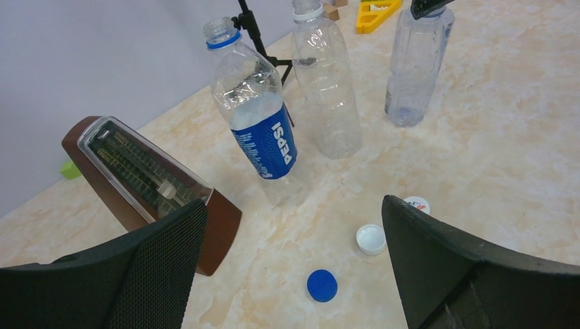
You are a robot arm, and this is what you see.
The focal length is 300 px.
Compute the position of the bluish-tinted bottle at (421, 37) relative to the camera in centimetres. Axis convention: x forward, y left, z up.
(31.1, -13.4, 13.5)
